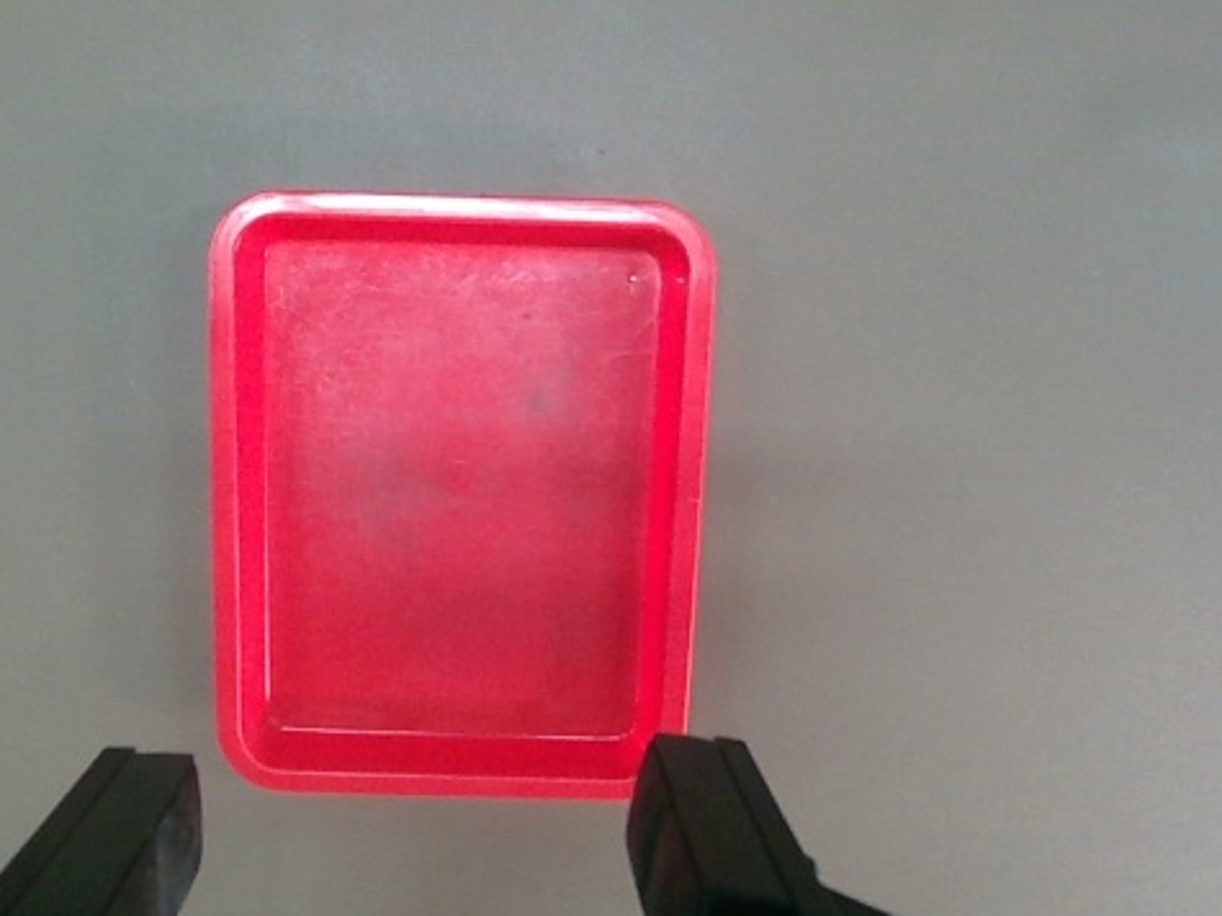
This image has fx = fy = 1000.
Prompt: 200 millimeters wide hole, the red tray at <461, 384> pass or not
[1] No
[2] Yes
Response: [1] No

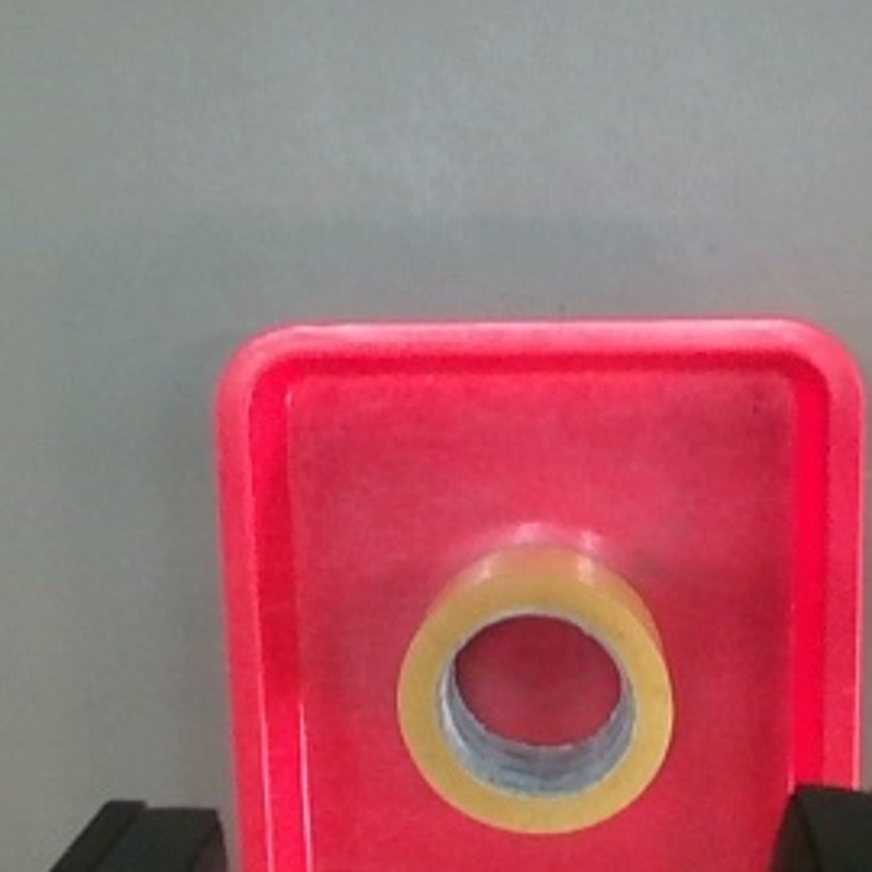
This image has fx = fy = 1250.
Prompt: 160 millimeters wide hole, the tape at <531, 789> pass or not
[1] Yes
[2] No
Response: [1] Yes

